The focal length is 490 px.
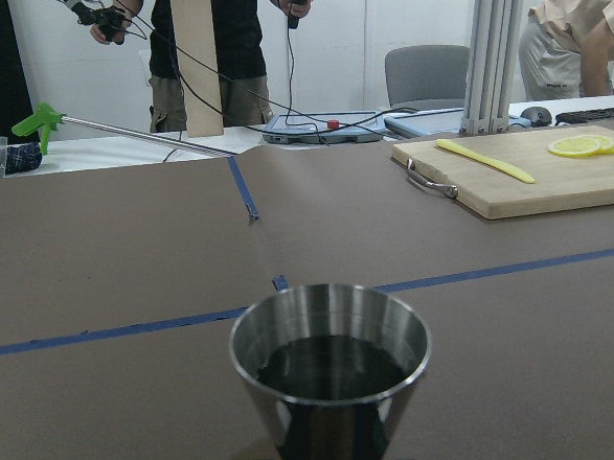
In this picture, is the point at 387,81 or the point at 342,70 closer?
the point at 387,81

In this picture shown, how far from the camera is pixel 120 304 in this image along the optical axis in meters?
0.350

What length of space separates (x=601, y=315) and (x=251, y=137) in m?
1.029

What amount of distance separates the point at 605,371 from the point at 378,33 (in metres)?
2.586

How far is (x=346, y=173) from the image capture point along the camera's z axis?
611 mm

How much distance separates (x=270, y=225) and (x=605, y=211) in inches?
12.82

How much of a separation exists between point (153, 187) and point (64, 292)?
0.236 meters

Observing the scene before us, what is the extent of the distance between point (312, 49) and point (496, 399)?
2503 millimetres

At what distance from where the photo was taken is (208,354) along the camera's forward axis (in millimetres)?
296

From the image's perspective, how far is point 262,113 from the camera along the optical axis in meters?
1.674

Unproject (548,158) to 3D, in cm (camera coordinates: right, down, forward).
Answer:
(28.9, -8.6, 58.5)

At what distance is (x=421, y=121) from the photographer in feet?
3.951

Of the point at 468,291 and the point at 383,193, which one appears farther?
the point at 383,193

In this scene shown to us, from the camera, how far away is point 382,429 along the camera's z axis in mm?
176

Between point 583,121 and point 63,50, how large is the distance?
7.030 feet

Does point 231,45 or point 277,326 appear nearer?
point 277,326

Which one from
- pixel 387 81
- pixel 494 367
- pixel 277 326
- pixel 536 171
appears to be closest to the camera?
pixel 277 326

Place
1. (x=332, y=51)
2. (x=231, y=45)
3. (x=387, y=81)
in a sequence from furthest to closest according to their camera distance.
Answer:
(x=332, y=51) → (x=387, y=81) → (x=231, y=45)

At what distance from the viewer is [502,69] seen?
713 millimetres

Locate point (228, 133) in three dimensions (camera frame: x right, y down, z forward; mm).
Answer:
(-210, -259, 1297)

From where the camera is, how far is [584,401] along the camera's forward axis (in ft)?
0.832

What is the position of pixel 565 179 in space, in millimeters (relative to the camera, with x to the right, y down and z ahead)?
(271, -53, 513)

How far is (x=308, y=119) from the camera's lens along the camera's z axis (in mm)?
1259
